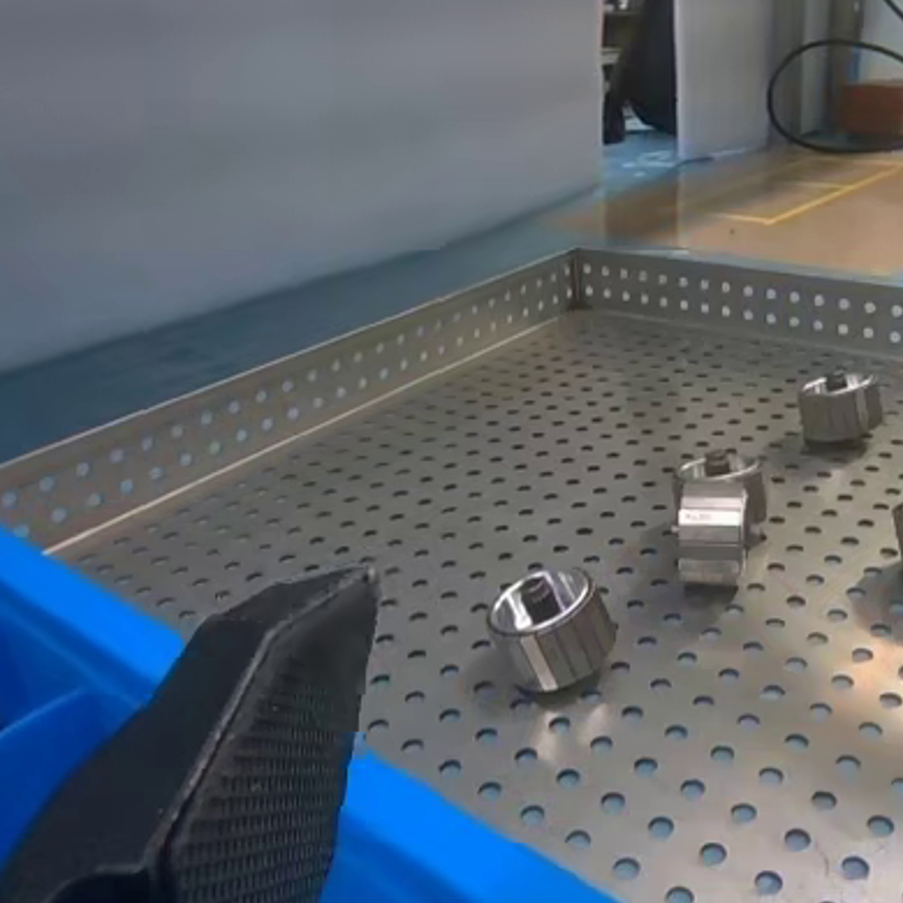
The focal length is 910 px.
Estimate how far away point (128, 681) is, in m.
0.21
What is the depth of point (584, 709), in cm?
26.5
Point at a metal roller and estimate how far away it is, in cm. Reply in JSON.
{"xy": [549, 623], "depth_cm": 26.0}
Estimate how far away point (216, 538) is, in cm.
37.3
